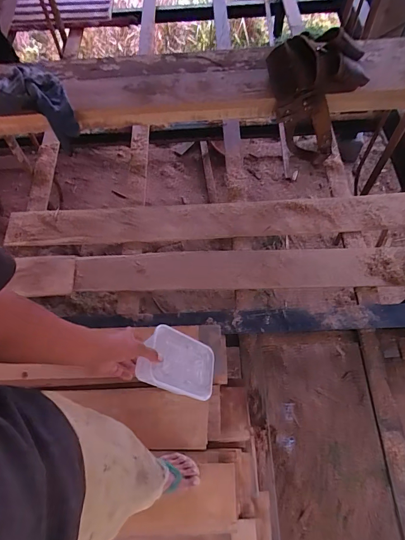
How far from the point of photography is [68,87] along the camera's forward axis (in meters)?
1.279

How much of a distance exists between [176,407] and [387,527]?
153.1cm

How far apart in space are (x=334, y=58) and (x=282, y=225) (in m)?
0.809

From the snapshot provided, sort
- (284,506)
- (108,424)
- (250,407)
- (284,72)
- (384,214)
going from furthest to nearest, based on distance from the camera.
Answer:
(284,506) > (384,214) > (250,407) > (284,72) > (108,424)

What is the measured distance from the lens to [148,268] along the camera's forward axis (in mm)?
1625

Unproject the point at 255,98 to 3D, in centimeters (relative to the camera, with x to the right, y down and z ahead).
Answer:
(17.4, -56.3, 116.1)

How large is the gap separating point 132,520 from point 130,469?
0.692 meters

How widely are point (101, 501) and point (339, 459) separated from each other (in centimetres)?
199.9

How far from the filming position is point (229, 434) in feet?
4.236

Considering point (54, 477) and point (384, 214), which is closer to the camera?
point (54, 477)

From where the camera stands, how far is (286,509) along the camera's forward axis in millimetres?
2044

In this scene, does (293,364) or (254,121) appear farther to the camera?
(293,364)

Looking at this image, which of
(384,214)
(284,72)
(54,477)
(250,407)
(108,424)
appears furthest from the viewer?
(384,214)

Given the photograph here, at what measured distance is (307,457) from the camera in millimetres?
2145

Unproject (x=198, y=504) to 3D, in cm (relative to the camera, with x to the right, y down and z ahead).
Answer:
(-1.5, 76.6, 115.4)

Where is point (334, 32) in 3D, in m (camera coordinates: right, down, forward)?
(0.396, -0.713, 1.065)

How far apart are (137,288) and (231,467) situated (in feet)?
2.572

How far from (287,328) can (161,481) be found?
0.861 m

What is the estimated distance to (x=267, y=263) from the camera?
160.1cm

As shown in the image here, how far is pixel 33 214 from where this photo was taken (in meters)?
1.775

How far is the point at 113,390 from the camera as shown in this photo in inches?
53.22

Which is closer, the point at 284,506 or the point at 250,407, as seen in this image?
the point at 250,407

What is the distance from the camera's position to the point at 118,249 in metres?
1.711
